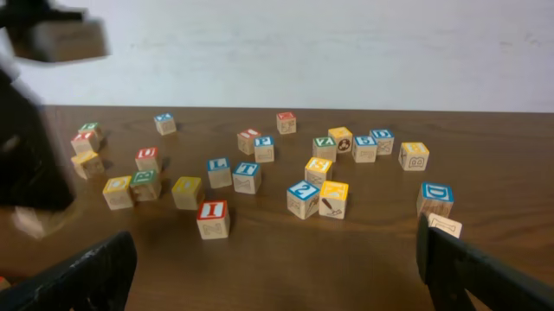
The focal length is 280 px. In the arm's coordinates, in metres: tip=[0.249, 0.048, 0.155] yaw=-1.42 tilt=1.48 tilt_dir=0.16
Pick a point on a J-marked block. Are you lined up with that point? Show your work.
J-marked block: at (414, 151)
Where the gripper would land if lowered straight down: below the image
Offset right in the image ≈ 0.187 m
Offset up in the image ≈ 0.288 m
Image right, in the arm's axes = (cos(yaw), sin(yaw)) = (cos(-1.42), sin(-1.42)) = (0.150, -0.989)
Image up, in the arm's axes = (-sin(yaw), cos(yaw)) = (0.989, 0.150)
Move = offset right · image right + offset up · image up = 0.187 · (0.150, -0.989) + 0.288 · (0.989, 0.150) = (0.313, -0.142) m
Target = tip + move = (0.249, 0.048) + (0.313, -0.142) = (0.562, -0.094) m
Length of the move = √(0.313² + (-0.142)²) = 0.344 m
Lined up (within 0.02 m)? 0.344 ≥ 0.02, so no
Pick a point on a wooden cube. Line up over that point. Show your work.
Wooden cube: at (212, 219)
Where the gripper would land if lowered straight down: below the image
Offset right in the image ≈ -0.078 m
Offset up in the image ≈ 0.160 m
Image right, in the arm's axes = (cos(yaw), sin(yaw)) = (cos(-1.42), sin(-1.42)) = (0.150, -0.989)
Image up, in the arm's axes = (-sin(yaw), cos(yaw)) = (0.989, 0.150)
Move = offset right · image right + offset up · image up = -0.078 · (0.150, -0.989) + 0.160 · (0.989, 0.150) = (0.147, 0.101) m
Target = tip + move = (0.249, 0.048) + (0.147, 0.101) = (0.396, 0.149) m
Length of the move = √(0.147² + 0.101²) = 0.178 m
Lined up already (within 0.02 m)? 0.178 ≥ 0.02, so no
